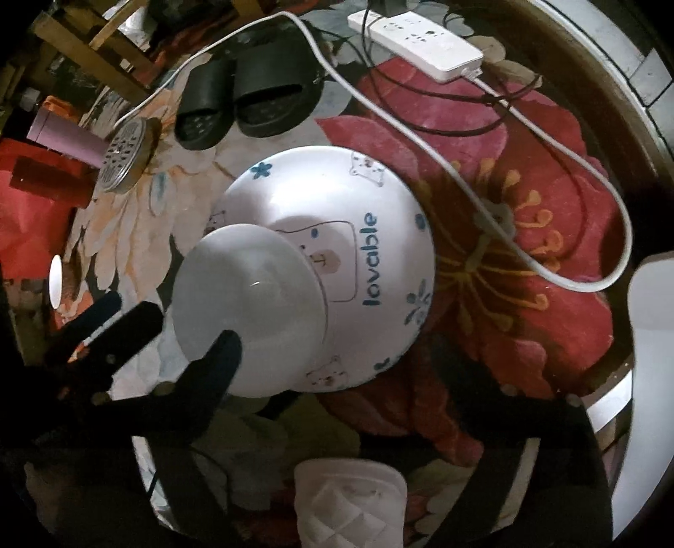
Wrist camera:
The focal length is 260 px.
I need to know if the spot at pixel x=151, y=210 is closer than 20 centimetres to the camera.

no

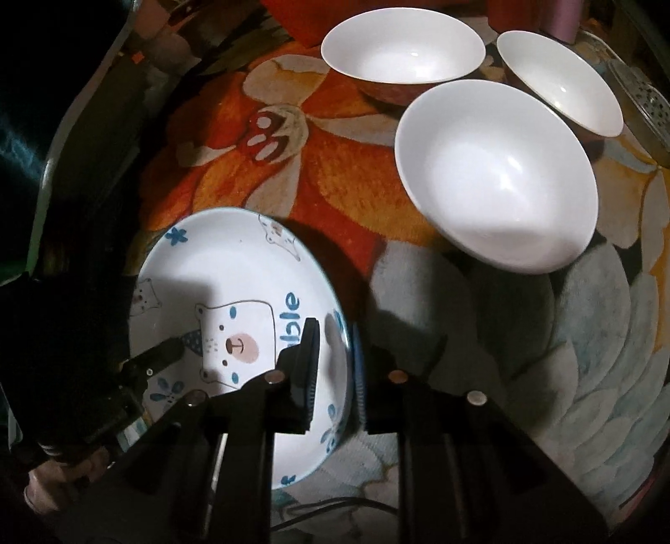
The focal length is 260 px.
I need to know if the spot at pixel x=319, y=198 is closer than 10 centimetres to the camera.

no

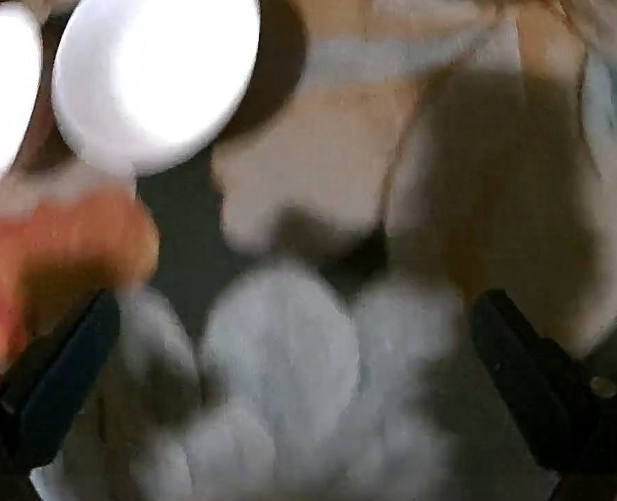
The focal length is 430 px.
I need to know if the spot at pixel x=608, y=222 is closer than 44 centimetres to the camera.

yes

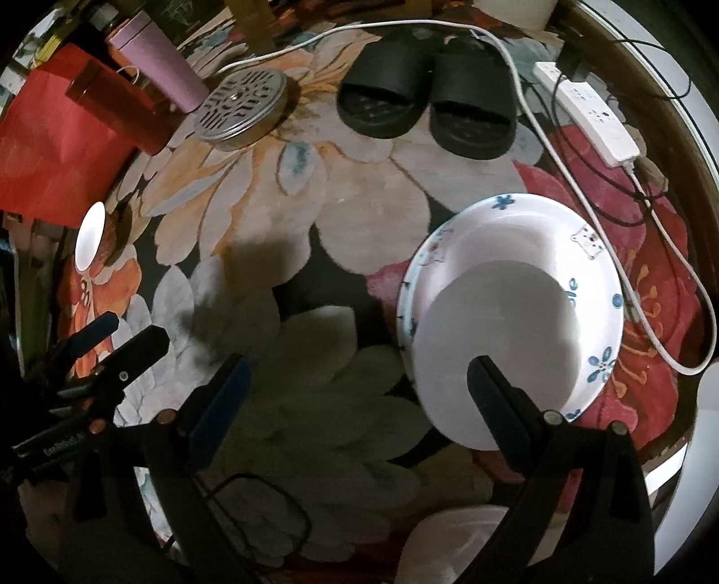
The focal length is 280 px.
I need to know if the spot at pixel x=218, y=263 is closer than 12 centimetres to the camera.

no

